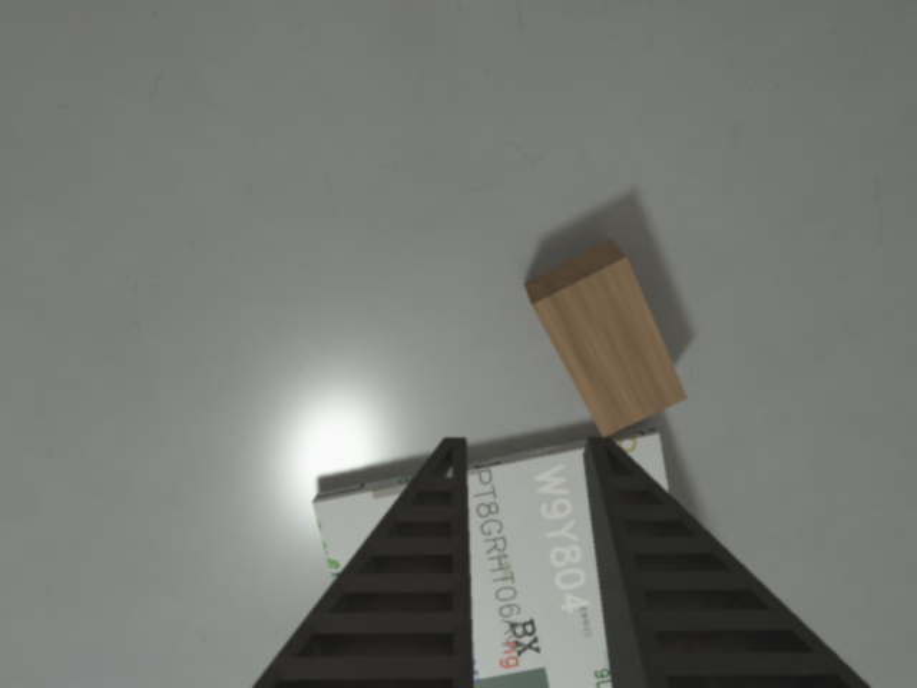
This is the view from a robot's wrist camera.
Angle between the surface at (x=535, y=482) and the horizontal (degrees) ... 19
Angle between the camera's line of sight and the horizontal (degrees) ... 61
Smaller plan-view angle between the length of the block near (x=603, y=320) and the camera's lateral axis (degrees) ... 62
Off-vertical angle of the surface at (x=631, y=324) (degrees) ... 90
